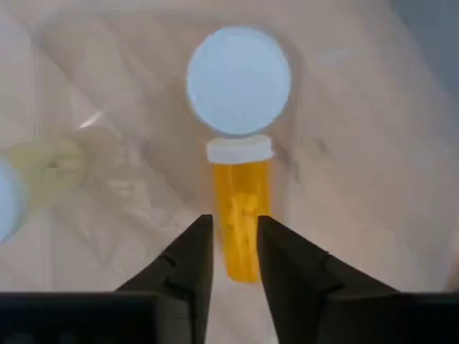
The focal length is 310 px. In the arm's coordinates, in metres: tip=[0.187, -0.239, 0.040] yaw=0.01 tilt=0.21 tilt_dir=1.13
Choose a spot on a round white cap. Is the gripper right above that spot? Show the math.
Round white cap: at (251, 149)
Spot straight below the gripper: (231, 212)
Error right in the image: about 0.004 m
Error up in the image: about 0.026 m
Image right, in the arm's axes = (cos(yaw), sin(yaw)) = (cos(0.01), sin(0.01)) = (1.000, 0.010)
Image up, in the arm's axes = (-sin(yaw), cos(yaw)) = (-0.010, 1.000)
Move = error right * image right + error up * image up = 0.004 * (1.000, 0.010) + 0.026 * (-0.010, 1.000) = (0.004, 0.026) m
New position = tip + move = (0.187, -0.239) + (0.004, 0.026) = (0.191, -0.213) m
Length of the move = sqrt(0.004^2 + 0.026^2) = 0.026 m
Lined up (within 0.02 m)? 0.026 >= 0.02, so no
